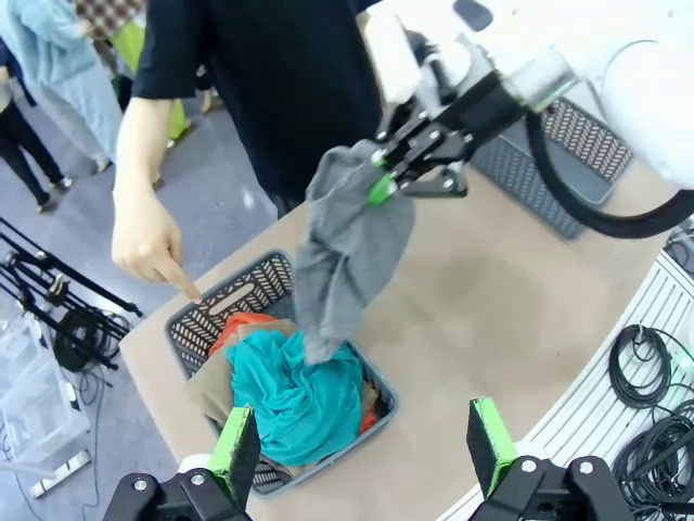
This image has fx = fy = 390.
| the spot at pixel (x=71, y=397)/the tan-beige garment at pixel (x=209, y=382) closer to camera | The tan-beige garment at pixel (x=209, y=382) |
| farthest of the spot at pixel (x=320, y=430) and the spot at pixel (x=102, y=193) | The spot at pixel (x=102, y=193) |
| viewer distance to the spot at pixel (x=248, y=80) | 62 cm |
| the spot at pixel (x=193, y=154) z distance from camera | 215 cm |
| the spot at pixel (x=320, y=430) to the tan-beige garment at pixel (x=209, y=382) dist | 16 cm |
